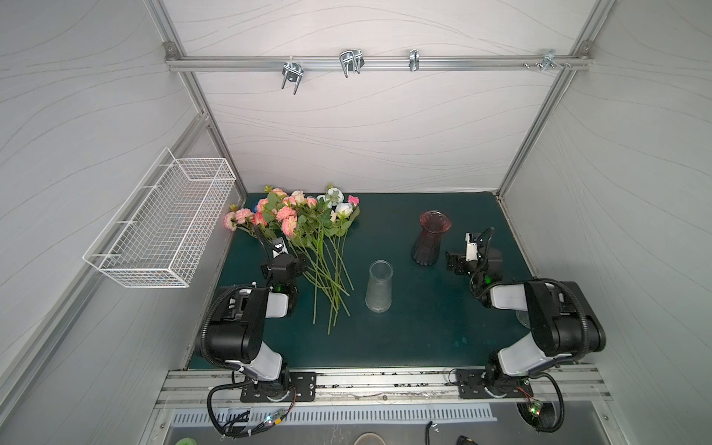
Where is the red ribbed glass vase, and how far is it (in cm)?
(427, 253), 95.0 cm
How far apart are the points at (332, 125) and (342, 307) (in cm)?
65.0
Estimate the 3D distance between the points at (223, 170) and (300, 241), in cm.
35.7
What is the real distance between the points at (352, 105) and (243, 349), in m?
0.806
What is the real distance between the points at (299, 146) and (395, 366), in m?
0.848
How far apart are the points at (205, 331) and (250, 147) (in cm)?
82.3
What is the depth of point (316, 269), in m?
0.959
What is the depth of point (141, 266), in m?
0.640
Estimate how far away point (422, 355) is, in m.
0.812
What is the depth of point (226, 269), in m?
1.010
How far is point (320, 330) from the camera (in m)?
0.854
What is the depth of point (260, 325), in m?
0.488
